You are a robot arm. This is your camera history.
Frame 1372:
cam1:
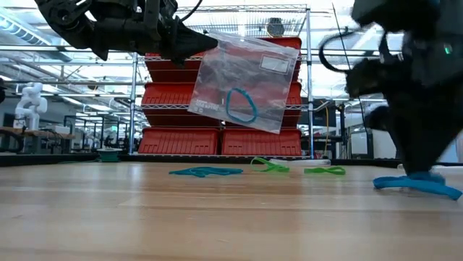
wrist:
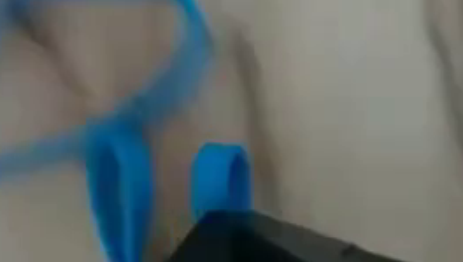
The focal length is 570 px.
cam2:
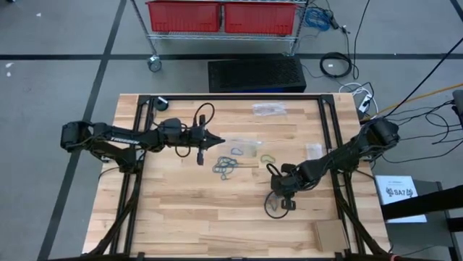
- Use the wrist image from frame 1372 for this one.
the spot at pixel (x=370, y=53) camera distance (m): 0.112
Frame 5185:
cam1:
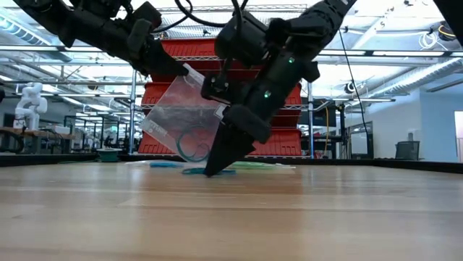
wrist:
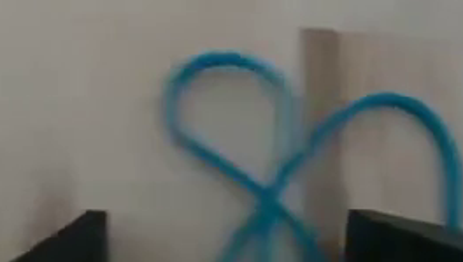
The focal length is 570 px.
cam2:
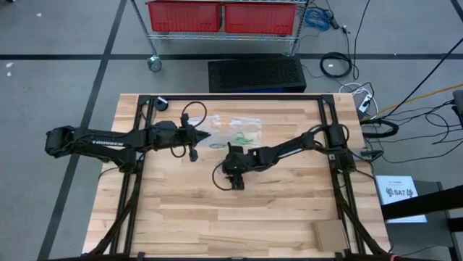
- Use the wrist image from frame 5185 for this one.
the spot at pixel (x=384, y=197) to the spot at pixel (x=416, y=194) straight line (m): 0.007
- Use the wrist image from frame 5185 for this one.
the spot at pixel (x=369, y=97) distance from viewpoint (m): 0.125
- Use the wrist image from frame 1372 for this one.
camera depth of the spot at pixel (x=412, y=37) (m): 0.112
